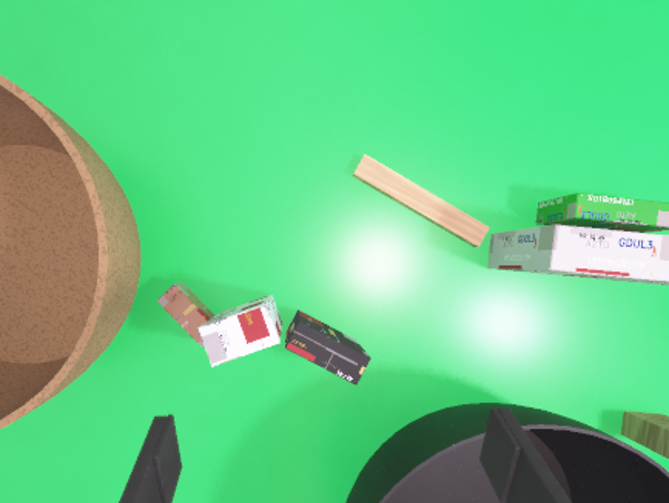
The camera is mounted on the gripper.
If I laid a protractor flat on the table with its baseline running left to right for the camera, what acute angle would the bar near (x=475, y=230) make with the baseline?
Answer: 30°.
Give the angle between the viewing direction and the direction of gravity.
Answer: 6°.
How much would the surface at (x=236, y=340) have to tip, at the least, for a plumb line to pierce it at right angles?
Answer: 0°.
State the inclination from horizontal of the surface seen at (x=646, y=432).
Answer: 90°.
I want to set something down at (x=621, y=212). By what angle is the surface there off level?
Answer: 0°.
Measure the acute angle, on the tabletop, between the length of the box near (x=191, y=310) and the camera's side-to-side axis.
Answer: 47°.
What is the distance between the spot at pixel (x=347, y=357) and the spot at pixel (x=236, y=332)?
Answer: 0.078 m.
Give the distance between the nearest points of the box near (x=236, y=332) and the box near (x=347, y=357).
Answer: 0.006 m.
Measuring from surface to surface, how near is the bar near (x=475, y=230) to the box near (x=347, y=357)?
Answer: 0.119 m.
